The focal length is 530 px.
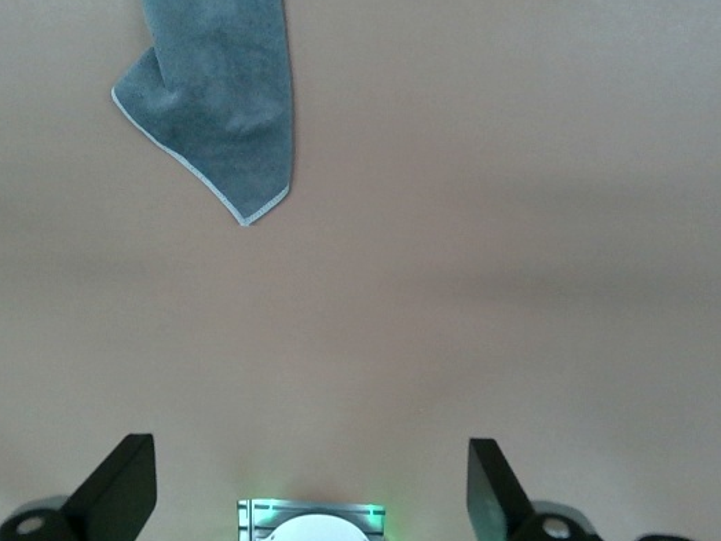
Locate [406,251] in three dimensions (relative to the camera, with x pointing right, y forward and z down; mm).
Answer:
(49, 571, -21)

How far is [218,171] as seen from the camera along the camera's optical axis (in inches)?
21.07

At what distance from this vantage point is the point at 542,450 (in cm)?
67.4

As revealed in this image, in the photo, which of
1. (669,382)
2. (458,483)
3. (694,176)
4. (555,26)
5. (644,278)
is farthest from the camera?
(458,483)

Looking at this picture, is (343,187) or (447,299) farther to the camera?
(447,299)

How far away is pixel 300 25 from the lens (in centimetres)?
48.5

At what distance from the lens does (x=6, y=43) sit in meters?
0.49

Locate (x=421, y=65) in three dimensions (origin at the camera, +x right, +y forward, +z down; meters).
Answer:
(0.058, 0.498, -0.195)

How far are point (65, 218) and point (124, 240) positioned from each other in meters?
0.07

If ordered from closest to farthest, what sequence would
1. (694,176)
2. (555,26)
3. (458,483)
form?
(555,26) → (694,176) → (458,483)

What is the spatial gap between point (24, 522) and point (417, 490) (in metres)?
0.66

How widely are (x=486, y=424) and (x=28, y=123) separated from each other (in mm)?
607

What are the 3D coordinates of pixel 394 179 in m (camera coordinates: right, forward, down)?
(0.034, 0.541, -0.093)

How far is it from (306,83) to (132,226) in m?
0.24

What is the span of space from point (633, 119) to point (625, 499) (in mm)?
491

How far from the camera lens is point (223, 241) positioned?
56.5 centimetres

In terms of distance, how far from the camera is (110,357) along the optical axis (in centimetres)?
61.8

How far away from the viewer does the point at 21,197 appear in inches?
21.45

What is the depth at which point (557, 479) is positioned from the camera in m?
0.69

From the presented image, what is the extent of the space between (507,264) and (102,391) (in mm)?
496

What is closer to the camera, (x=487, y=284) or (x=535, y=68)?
(x=535, y=68)

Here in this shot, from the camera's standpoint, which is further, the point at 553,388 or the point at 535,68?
the point at 553,388

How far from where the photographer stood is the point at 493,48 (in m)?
0.49
